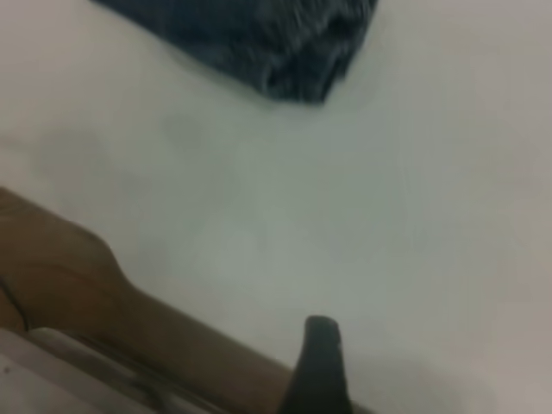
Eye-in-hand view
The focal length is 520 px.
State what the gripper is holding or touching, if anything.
The gripper does not appear to be holding anything.
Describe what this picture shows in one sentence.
A blurry view of a pale surface with a dark blue piece of fabric at the top, a brown edge at the lower left and a black gripper finger at the bottom.
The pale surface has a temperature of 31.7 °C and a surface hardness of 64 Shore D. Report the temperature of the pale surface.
31.7 °C
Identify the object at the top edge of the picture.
dark blue, denim-like fabric
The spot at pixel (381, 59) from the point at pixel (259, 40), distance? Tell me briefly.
Straight line: 123 mm.
